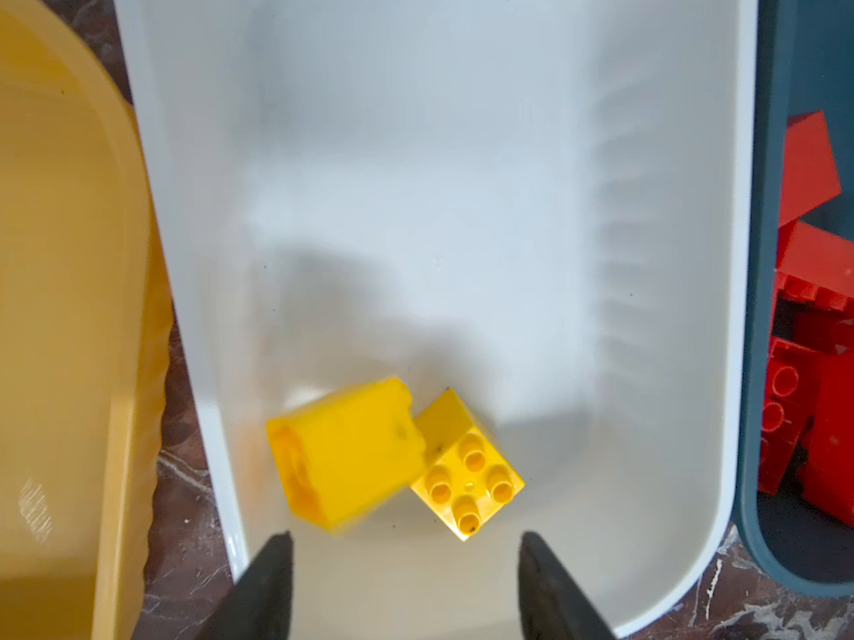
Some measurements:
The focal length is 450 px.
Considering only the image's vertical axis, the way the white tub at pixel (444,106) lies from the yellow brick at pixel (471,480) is up.
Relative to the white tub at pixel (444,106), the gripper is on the left.
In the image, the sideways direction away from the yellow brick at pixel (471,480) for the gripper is left.
